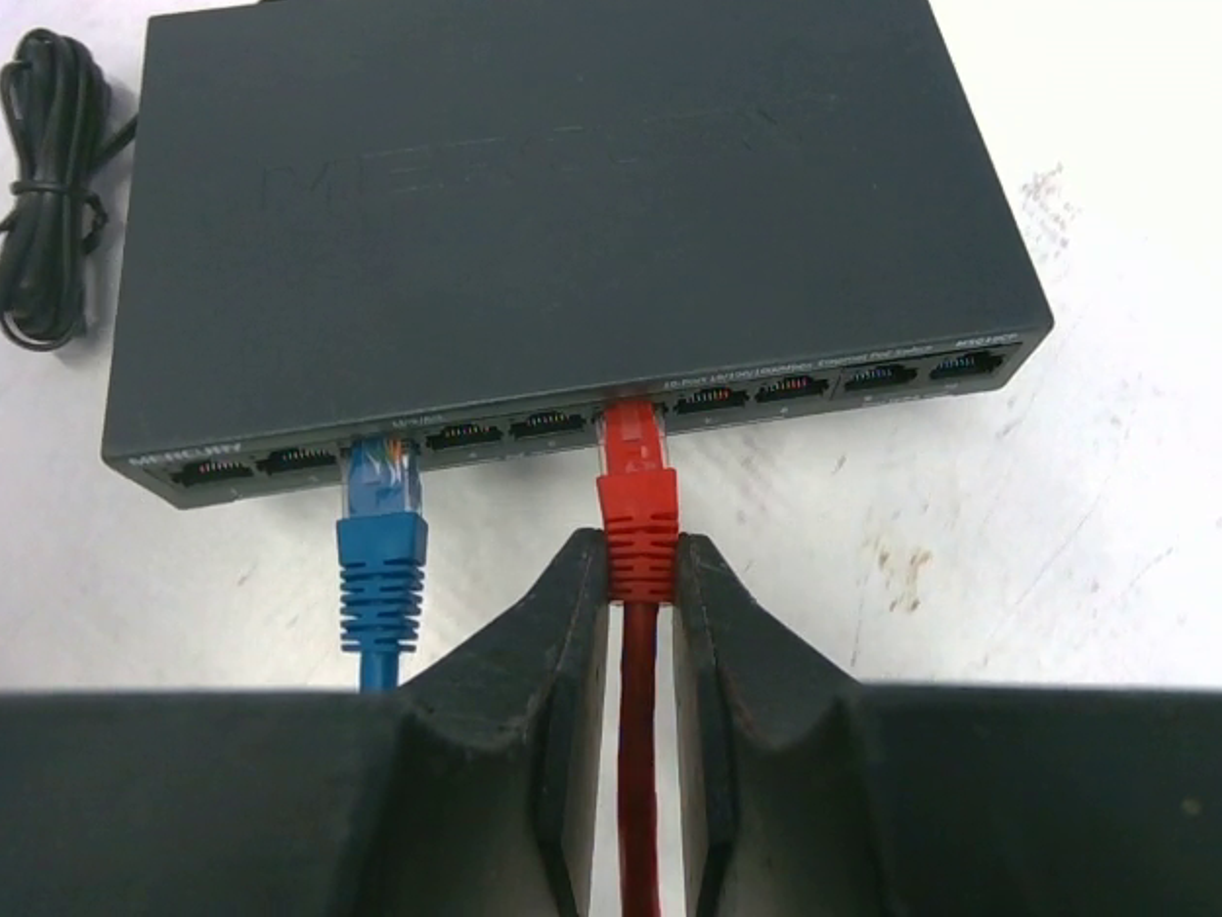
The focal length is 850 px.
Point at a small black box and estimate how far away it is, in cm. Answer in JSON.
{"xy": [526, 198], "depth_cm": 14.8}
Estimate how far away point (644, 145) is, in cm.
15.2
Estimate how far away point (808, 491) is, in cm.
20.2
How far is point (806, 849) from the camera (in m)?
0.045
